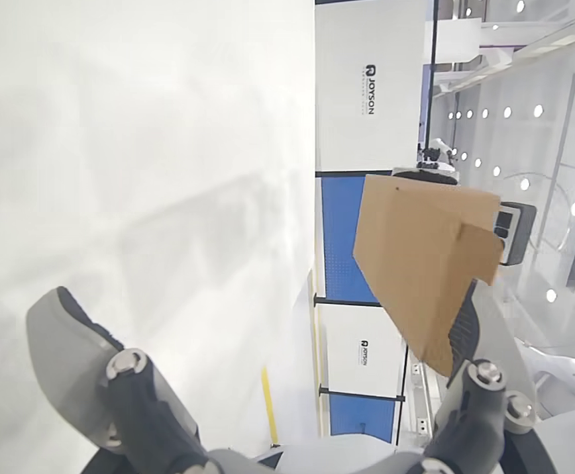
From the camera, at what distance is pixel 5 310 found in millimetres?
125

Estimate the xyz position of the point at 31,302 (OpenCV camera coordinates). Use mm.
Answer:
(-108, 27, 135)

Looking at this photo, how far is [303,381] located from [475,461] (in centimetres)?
342.9

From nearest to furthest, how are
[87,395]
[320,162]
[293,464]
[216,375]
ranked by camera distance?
[87,395] → [216,375] → [293,464] → [320,162]

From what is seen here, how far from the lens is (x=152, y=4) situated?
0.677 feet

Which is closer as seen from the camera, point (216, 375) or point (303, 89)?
point (216, 375)

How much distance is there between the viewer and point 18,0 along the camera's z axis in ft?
0.417

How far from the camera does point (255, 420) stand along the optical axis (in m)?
1.957

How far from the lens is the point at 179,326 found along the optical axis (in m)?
0.246

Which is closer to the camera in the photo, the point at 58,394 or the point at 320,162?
the point at 58,394

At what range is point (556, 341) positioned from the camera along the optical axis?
4.724m

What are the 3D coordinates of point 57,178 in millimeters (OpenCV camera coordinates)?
(-102, -26, 148)

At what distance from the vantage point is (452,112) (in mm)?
6407

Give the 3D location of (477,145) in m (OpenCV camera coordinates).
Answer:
(3.907, -1.913, 6.355)

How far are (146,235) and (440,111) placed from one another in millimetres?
7523

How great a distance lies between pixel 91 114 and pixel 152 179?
2.10 inches

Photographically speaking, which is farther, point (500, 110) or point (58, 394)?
point (500, 110)

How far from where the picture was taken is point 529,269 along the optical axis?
529.5 centimetres

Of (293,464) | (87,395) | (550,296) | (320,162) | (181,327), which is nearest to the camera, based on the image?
(87,395)

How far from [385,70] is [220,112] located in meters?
2.793

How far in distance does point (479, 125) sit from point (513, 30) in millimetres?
2095

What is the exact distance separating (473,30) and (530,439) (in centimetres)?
584.2

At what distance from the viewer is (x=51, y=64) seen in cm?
14.4
